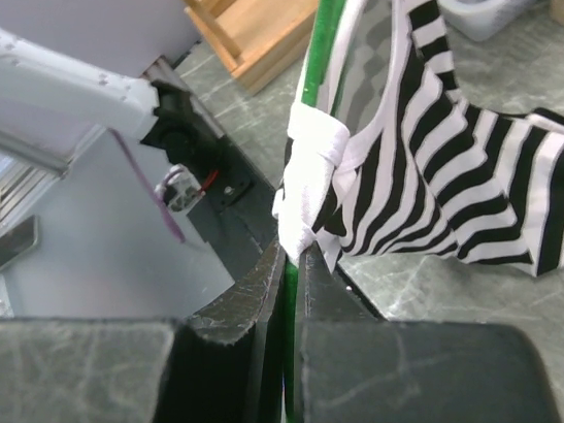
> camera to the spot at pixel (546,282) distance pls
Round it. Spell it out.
thirty-nine centimetres
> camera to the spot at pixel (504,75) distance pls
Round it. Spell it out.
forty-eight centimetres
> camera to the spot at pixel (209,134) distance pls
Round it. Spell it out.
sixty-three centimetres
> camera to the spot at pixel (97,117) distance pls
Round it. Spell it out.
forty-nine centimetres
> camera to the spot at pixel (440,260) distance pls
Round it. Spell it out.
forty-five centimetres
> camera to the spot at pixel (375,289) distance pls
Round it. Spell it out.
forty-seven centimetres
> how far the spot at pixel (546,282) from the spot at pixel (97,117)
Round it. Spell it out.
fifty-three centimetres
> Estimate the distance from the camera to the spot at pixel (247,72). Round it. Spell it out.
sixty-three centimetres
